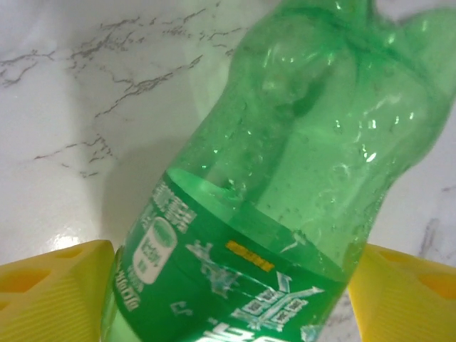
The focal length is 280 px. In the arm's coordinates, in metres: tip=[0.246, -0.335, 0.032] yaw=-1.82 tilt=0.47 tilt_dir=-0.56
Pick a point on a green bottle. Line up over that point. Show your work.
Green bottle: pixel (241, 251)
Spot straight below the gripper: (229, 256)
Gap right in the picture ~ -0.001 m
Gap up in the picture ~ 0.013 m
Picture right, in the arm's axes = (cos(yaw), sin(yaw)) = (cos(-1.82), sin(-1.82)) = (-0.247, -0.969)
Picture up, in the arm's axes = (-sin(yaw), cos(yaw)) = (0.969, -0.247)
Move = gap right * picture right + gap up * picture up = -0.001 * (-0.247, -0.969) + 0.013 * (0.969, -0.247) = (0.013, -0.002) m
Goal = tip + move = (0.246, -0.335) + (0.013, -0.002) = (0.259, -0.337) m
Length of the move = sqrt(0.013**2 + (-0.002)**2) = 0.013 m
Lined up already (within 0.02 m)? 0.013 < 0.02, so yes
